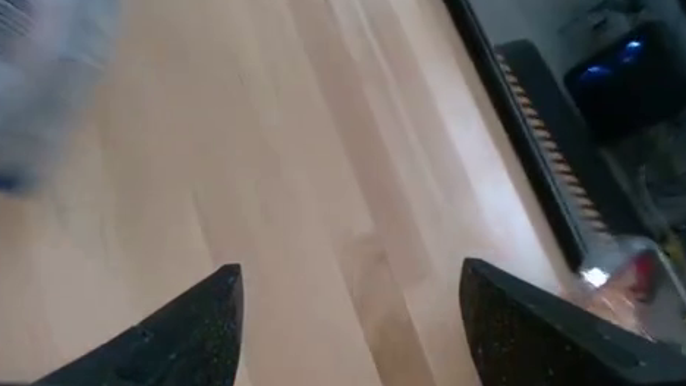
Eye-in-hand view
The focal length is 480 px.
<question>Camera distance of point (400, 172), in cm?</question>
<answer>around 42.2 cm</answer>
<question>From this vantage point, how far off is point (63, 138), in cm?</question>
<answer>around 26.5 cm</answer>
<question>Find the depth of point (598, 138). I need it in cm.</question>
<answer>around 269.6 cm</answer>
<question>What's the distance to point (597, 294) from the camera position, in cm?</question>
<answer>around 34.7 cm</answer>
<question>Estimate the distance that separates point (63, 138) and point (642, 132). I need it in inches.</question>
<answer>around 114.6 in</answer>
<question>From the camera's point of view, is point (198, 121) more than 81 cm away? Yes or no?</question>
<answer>no</answer>
